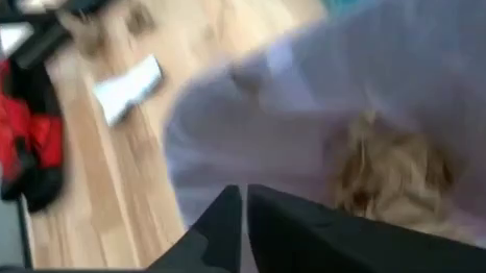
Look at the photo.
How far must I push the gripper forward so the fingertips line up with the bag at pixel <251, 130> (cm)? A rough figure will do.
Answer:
5 cm
